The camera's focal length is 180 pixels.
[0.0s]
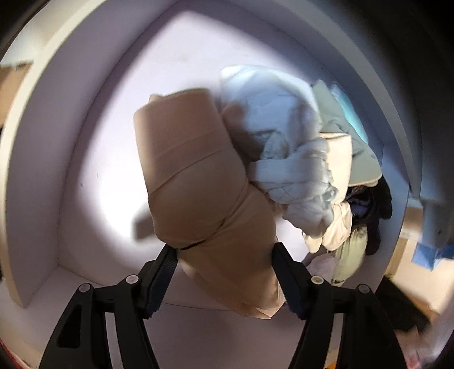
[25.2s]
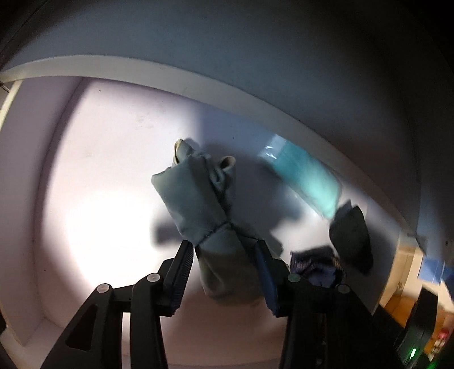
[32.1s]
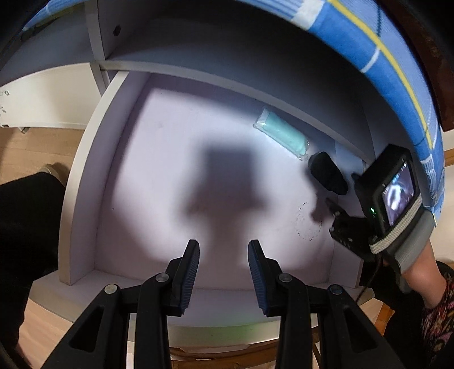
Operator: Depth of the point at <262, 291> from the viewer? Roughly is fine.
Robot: That's 3 inches.
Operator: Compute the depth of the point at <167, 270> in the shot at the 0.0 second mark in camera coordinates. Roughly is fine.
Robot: Around 4 inches.
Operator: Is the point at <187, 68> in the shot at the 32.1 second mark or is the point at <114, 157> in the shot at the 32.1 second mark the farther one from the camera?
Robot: The point at <114, 157> in the shot at the 32.1 second mark.
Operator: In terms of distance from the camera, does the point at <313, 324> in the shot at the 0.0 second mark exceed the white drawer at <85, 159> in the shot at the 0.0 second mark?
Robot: Nope
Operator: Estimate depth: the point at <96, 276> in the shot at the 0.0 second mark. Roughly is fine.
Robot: The depth is 5 inches.
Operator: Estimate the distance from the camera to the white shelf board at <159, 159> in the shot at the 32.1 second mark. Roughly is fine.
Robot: Maybe 9 inches.
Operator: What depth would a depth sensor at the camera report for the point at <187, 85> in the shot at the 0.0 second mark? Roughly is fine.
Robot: 6 inches.
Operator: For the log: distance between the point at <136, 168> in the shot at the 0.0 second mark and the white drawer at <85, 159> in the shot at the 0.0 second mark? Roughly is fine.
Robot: About 2 inches, straight-line.
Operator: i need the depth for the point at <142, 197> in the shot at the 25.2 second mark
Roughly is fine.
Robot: Its depth is about 6 inches.
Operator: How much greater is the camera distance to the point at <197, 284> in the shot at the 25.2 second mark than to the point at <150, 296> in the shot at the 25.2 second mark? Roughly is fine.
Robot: It's 4 inches deeper.
